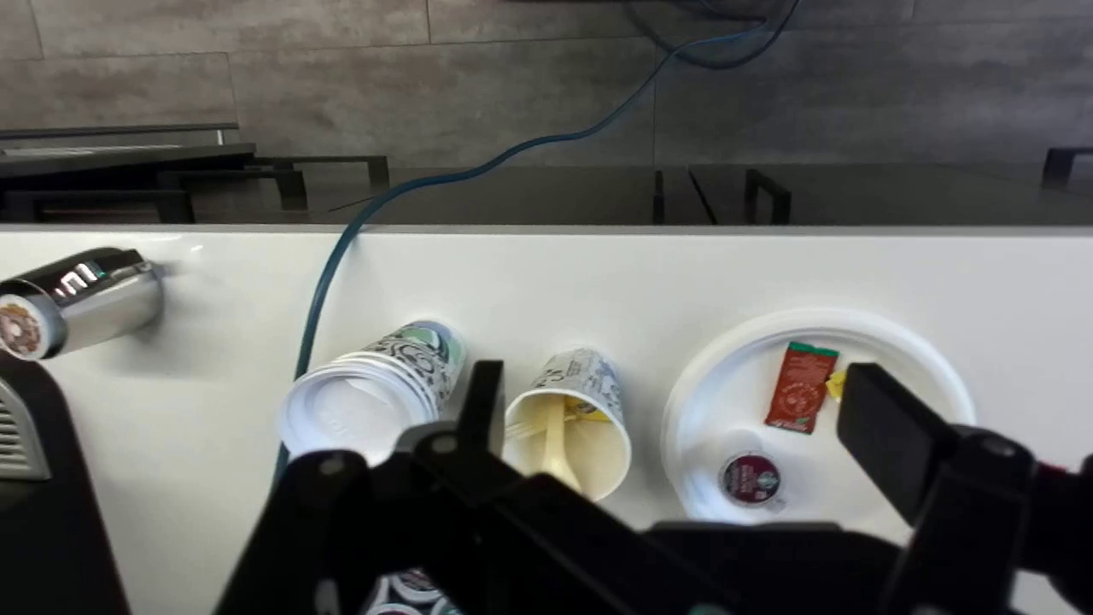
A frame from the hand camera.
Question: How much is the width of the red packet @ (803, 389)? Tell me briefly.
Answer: 3.5 centimeters or so.

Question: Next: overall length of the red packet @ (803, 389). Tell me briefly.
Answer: Around 6.7 centimeters long.

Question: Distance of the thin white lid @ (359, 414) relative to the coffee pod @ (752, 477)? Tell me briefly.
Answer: Around 28.0 centimeters.

